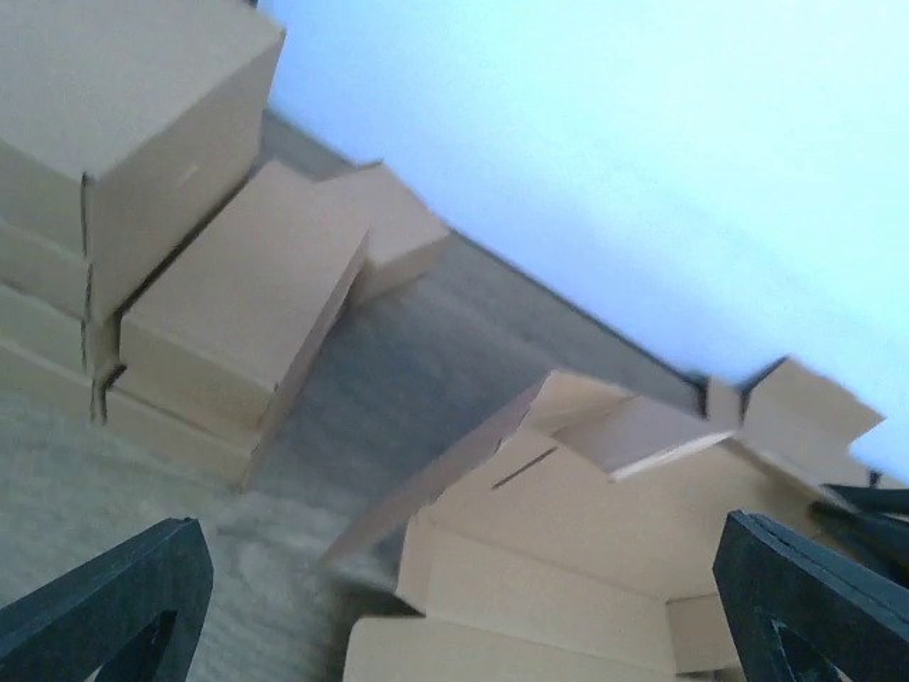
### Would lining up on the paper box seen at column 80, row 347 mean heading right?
No

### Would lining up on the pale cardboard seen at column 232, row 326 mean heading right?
No

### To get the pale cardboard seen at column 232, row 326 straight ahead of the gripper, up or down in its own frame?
down

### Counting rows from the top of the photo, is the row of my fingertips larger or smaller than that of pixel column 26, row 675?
Smaller

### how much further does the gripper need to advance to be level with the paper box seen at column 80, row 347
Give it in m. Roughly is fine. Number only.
0.20

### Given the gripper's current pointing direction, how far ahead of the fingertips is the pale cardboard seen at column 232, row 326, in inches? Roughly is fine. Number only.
9

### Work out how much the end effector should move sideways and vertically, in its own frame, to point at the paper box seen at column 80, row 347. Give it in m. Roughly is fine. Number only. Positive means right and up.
[-0.21, -0.05]

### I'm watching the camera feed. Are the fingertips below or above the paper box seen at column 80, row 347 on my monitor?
Below

